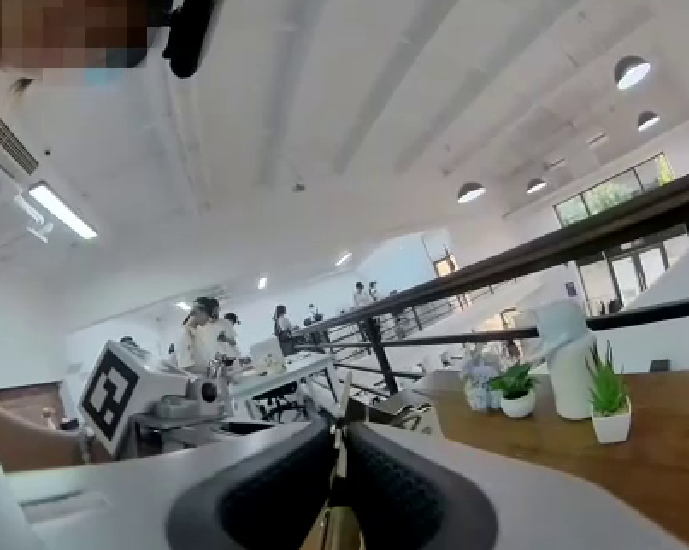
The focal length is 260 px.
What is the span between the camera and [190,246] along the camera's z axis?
374.1 cm

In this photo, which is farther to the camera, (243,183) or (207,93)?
(243,183)

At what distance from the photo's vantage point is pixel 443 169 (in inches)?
194.76

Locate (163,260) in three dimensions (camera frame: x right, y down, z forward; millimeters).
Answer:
(-2850, -271, 3589)

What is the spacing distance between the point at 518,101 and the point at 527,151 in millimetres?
1432

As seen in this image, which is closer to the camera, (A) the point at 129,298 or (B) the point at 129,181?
(B) the point at 129,181

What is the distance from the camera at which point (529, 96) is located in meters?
3.33

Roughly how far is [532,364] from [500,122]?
5.20m

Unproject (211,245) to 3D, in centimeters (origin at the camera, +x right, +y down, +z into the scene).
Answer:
(-211.3, -50.0, 384.2)

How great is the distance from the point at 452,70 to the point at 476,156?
7.236 feet

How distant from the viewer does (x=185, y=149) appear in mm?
2526

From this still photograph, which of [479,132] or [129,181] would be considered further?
[479,132]

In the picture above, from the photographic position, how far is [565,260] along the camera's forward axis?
19.34 inches

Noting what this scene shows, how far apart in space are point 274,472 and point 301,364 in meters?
1.97

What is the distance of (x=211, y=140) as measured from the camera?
2800mm

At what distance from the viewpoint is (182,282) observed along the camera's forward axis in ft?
12.00

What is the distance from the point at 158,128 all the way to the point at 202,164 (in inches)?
32.07

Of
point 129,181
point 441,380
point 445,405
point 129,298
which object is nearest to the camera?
point 445,405

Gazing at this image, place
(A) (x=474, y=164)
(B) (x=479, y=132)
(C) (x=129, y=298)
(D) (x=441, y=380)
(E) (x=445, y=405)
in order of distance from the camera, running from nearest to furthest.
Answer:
(E) (x=445, y=405)
(D) (x=441, y=380)
(C) (x=129, y=298)
(B) (x=479, y=132)
(A) (x=474, y=164)

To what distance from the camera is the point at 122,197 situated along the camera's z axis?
9.052ft

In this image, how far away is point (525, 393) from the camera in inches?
14.35

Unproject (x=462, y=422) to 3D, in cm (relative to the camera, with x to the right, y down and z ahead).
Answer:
(23.3, 28.6, 43.4)

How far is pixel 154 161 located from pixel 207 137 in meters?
0.70
